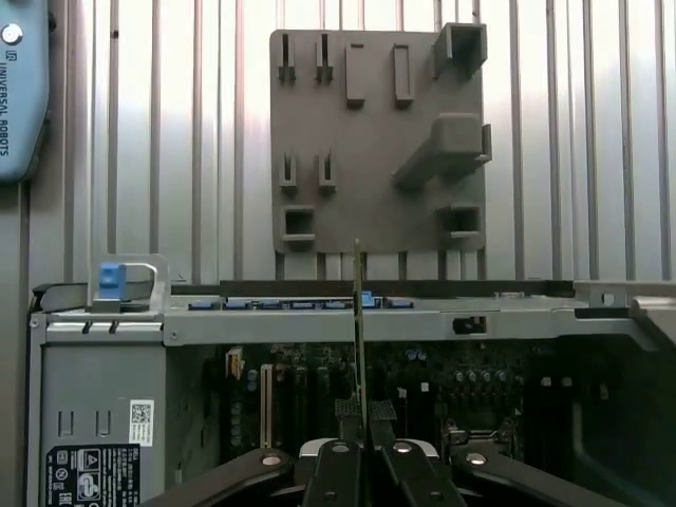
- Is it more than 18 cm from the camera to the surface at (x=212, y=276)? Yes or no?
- Yes
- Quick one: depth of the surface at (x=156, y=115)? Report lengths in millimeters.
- 398 mm
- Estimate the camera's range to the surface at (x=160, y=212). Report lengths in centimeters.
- 39.5 cm
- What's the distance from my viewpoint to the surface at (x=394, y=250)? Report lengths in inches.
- 15.9 in
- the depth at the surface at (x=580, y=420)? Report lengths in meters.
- 0.391 m
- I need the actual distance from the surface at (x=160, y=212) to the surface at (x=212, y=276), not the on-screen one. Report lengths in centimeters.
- 7.8 cm
